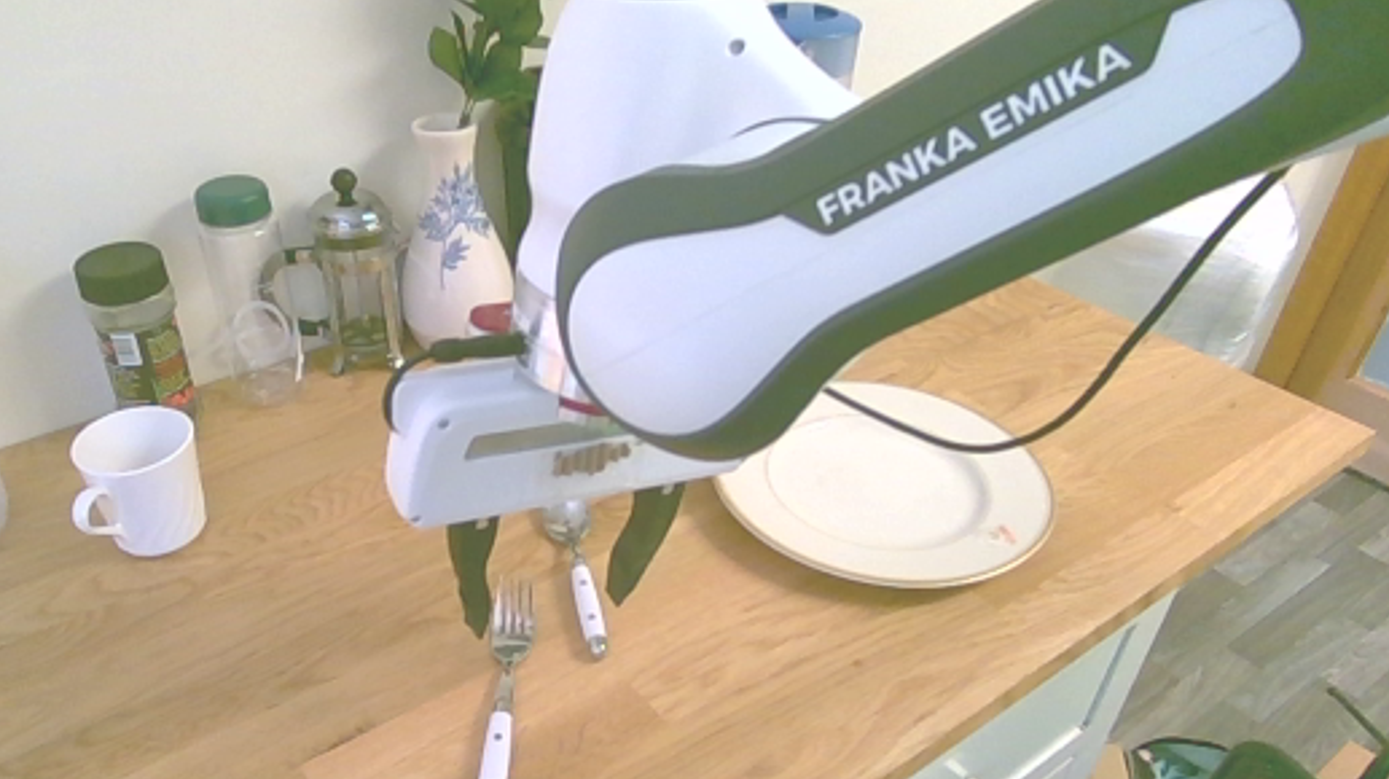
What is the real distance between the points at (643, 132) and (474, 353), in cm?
12.9
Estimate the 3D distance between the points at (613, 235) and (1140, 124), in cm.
14.6
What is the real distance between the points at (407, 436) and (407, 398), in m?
0.019
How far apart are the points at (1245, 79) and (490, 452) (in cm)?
33.4
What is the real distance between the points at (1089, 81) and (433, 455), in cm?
31.3
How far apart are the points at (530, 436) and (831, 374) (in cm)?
21.4
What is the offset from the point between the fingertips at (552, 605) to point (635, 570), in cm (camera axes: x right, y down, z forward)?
4.8, -2.1, -0.7
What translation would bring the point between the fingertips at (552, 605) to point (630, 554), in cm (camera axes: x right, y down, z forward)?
4.5, -3.1, -1.4
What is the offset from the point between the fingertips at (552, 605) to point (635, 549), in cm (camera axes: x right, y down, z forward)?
4.7, -3.5, -2.0
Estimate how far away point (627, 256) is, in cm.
33.1
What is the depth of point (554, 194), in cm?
43.7
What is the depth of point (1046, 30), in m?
0.258
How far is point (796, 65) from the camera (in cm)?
39.5
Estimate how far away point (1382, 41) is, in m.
0.230
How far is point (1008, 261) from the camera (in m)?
0.282
